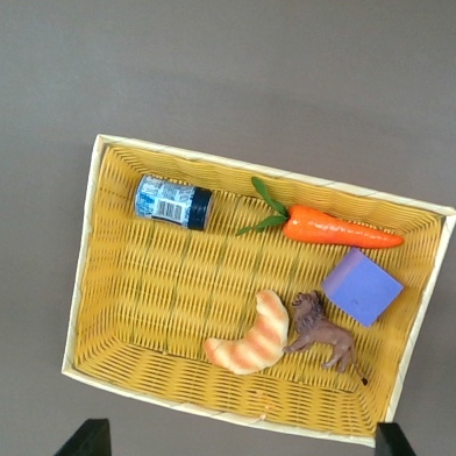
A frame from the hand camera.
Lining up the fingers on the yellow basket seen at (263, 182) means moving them 1 millimetre to the right and 109 millimetres up.
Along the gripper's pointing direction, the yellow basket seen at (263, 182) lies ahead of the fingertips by 263 millimetres.
